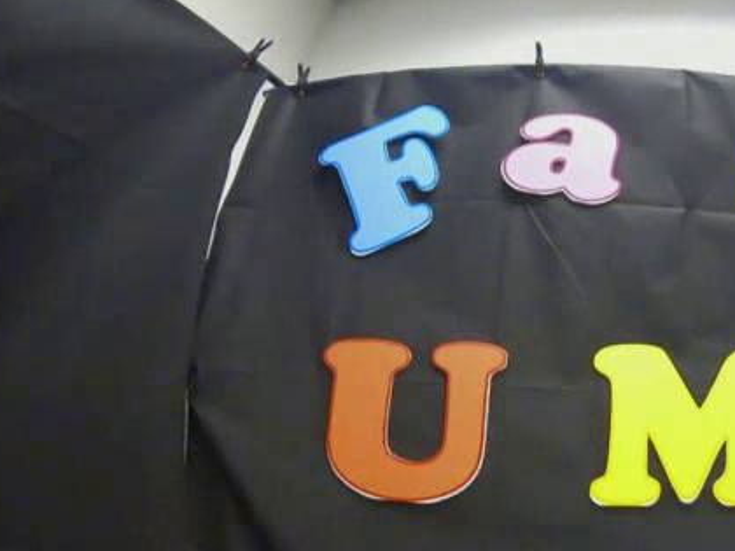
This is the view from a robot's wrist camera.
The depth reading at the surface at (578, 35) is 1193 mm.
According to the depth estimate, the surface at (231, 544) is 899 mm from the camera.
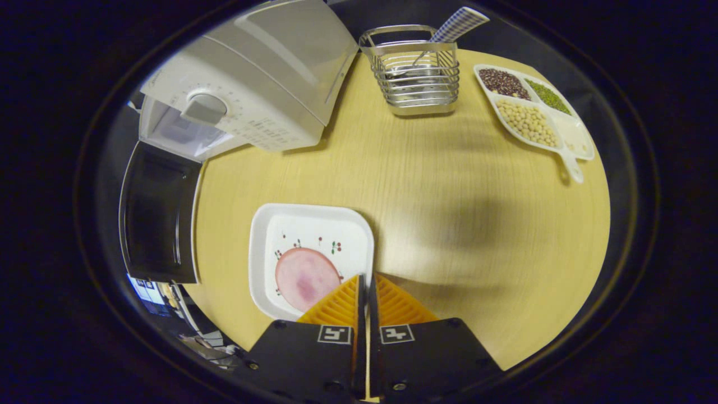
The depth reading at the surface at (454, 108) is 133 mm.
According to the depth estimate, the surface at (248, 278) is 205 mm from the camera.
